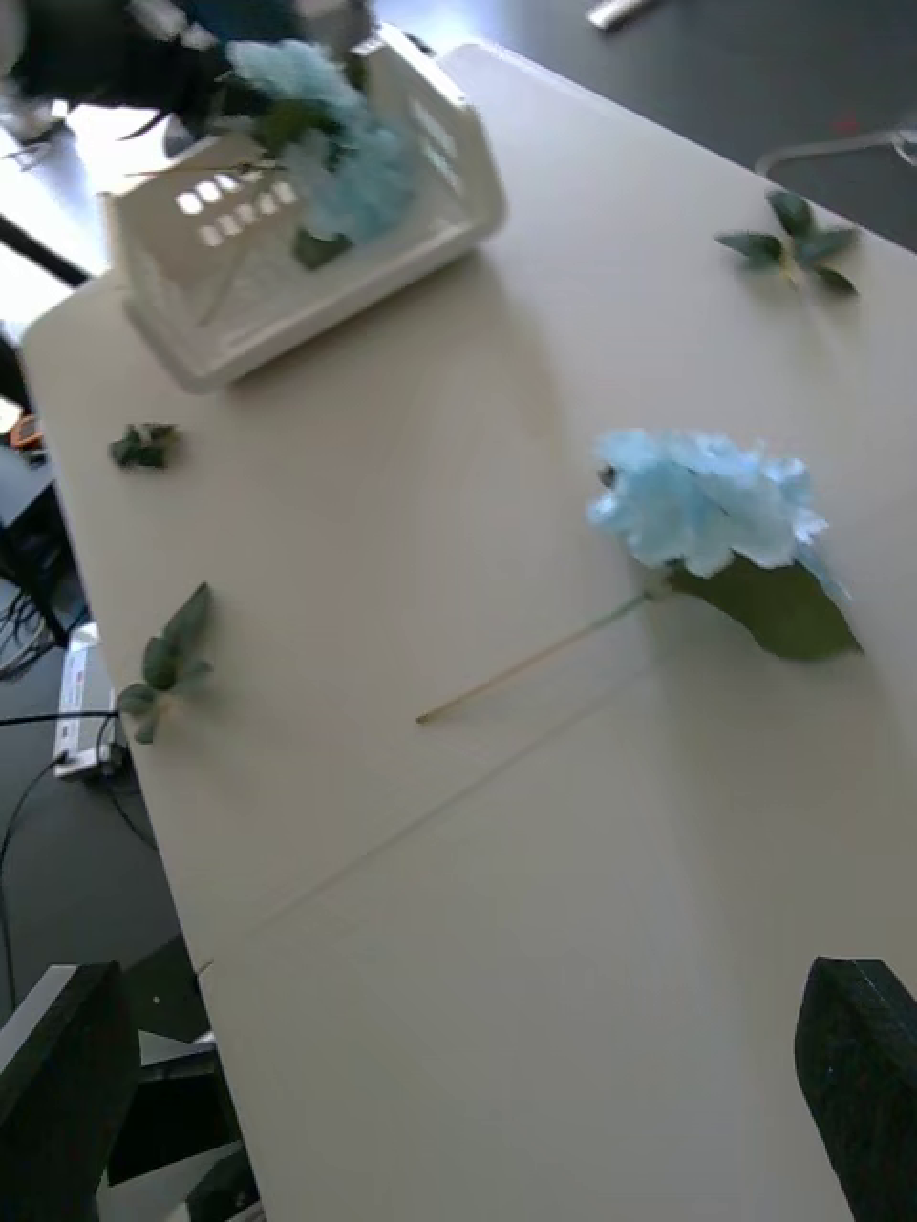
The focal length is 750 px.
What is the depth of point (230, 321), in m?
0.814
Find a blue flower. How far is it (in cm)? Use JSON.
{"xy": [702, 503], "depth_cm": 43.6}
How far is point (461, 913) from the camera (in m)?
0.449
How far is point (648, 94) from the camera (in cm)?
212.3
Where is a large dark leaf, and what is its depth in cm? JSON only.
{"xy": [793, 613], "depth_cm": 46.1}
